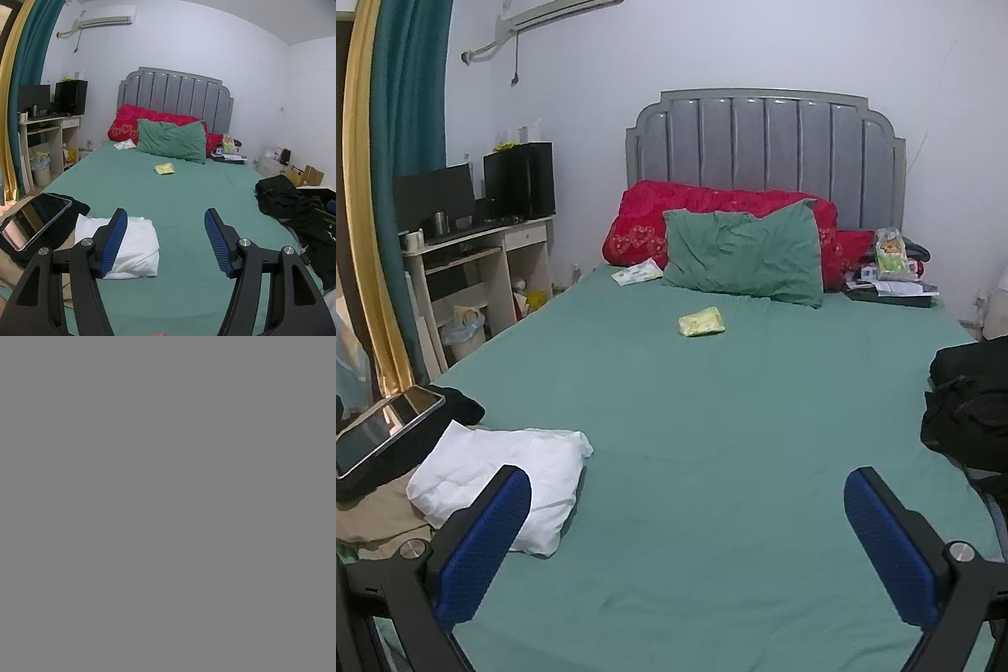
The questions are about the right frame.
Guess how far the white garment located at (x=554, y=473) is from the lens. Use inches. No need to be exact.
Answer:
The depth is 18 in.
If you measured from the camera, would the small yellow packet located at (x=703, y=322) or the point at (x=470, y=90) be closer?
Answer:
Should be the small yellow packet located at (x=703, y=322).
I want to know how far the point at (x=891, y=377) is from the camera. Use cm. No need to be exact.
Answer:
Approximately 73 cm.
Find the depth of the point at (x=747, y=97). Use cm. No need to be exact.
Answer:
The camera is 157 cm from the point at (x=747, y=97).
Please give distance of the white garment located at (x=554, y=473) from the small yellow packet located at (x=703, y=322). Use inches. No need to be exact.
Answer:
25 in
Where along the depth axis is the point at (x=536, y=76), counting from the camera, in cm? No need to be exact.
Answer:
I'd say 178 cm.
